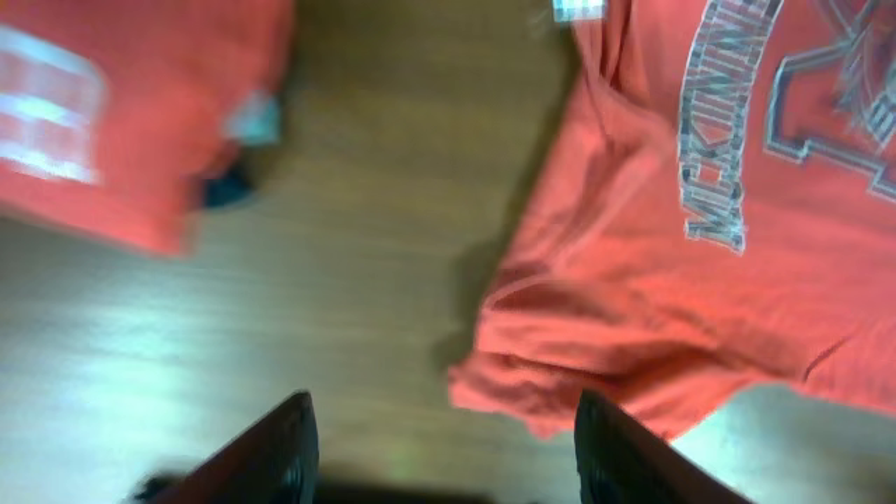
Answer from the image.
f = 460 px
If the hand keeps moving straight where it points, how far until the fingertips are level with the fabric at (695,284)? Looks like 20.8 centimeters.
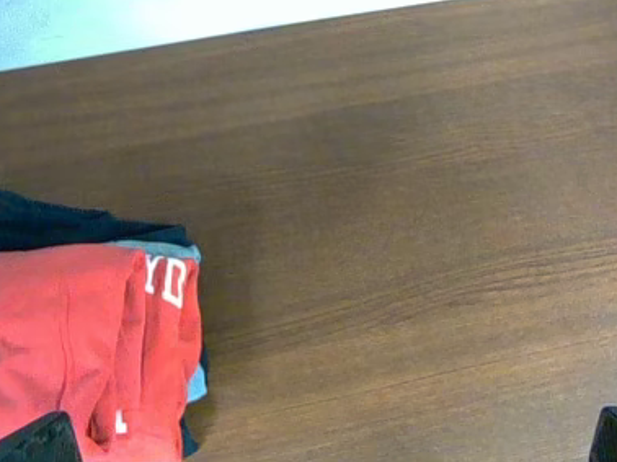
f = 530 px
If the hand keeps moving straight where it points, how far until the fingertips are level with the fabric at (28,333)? Looks like 27.1 centimeters.
